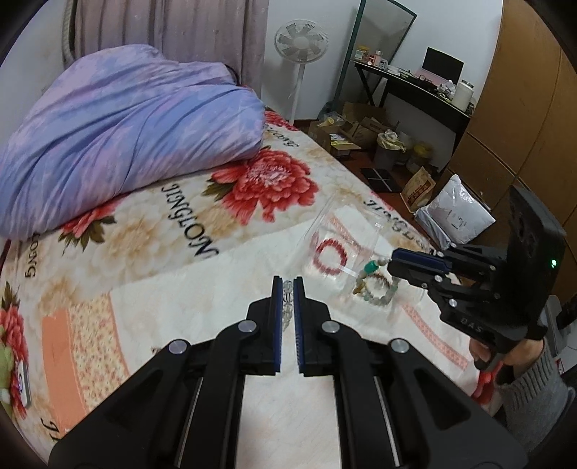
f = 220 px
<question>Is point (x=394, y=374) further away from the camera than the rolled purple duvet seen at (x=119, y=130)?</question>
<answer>no</answer>
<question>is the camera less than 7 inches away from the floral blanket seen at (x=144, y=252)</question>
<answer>no</answer>
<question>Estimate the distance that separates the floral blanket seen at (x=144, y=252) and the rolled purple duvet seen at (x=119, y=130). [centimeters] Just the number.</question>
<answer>31.2</answer>
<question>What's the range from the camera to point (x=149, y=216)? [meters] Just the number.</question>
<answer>0.411</answer>
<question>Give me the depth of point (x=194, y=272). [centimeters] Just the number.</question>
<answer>34.1</answer>
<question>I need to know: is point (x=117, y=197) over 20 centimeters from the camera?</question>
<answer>yes</answer>
